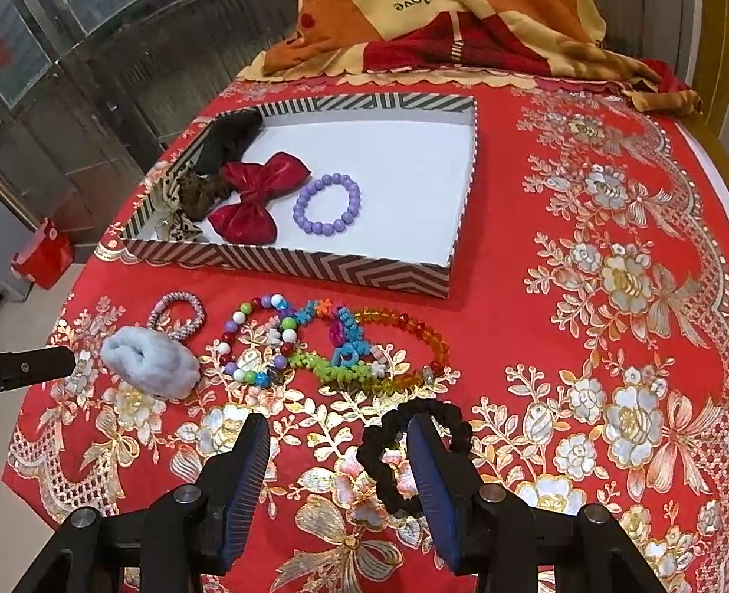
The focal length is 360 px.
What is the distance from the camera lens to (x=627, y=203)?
0.27 metres

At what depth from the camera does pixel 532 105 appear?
37.0 cm

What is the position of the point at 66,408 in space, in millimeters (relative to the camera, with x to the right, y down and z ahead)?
(-291, 103, 256)

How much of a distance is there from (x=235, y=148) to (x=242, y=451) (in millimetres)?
377

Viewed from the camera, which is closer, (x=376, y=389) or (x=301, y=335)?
(x=376, y=389)

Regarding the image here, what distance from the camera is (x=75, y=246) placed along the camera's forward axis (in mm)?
1894

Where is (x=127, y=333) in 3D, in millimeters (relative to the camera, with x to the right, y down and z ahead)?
(-178, 24, 231)

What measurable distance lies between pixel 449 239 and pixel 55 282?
2625 mm

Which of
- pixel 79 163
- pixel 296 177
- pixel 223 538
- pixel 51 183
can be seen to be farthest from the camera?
pixel 51 183

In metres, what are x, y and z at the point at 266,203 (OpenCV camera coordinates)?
(-0.091, -0.090, 0.330)

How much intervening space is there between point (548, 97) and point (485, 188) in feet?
0.75

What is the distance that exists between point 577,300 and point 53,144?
1884 millimetres

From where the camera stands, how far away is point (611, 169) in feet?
0.96

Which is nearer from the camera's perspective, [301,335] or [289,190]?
[301,335]

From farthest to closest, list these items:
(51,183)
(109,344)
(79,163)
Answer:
(51,183) → (79,163) → (109,344)

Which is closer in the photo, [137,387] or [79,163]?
[137,387]

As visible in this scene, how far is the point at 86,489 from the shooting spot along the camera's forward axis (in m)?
0.21

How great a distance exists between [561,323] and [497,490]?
18.0cm

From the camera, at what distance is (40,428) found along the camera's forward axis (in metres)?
0.25

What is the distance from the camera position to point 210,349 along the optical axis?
25.9 cm

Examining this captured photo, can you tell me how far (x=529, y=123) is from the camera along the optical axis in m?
0.35

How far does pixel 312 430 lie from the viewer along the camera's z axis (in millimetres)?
212

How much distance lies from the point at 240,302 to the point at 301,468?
14.0 centimetres
